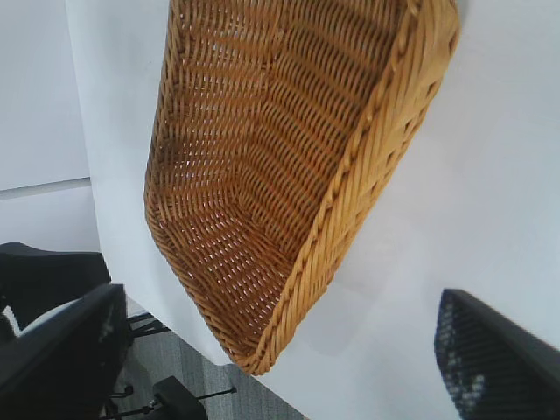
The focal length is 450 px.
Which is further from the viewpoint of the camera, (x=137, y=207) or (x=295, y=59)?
(x=137, y=207)

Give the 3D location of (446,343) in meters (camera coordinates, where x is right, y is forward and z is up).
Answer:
(0.040, 0.116, -0.036)

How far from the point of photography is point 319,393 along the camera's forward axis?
0.40 metres

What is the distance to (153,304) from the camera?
2.124 ft

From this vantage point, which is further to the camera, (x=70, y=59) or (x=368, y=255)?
(x=70, y=59)

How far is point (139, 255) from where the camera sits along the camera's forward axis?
25.67 inches

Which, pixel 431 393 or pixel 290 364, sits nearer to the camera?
pixel 431 393

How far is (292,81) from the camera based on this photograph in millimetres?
336

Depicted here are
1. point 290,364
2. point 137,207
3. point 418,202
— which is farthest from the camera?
point 137,207

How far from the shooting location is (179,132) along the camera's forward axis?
0.35m

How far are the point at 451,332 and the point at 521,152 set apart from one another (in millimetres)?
153

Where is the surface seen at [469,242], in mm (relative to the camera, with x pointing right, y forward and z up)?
(103, 260, -23)

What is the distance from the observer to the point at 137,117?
1.867 ft

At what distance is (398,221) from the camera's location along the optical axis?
295 mm

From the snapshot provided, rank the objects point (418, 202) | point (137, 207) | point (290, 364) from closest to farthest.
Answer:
point (418, 202) < point (290, 364) < point (137, 207)

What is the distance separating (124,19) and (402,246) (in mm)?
455

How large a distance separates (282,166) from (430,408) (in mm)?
207

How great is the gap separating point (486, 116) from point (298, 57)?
146 millimetres

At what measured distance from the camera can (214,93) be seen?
33.5 cm

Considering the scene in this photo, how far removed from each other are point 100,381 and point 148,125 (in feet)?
1.61

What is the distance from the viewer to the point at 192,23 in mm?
304

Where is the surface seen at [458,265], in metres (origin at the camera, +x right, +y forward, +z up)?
(0.100, 0.269, -0.037)

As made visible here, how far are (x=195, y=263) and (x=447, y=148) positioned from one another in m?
0.21
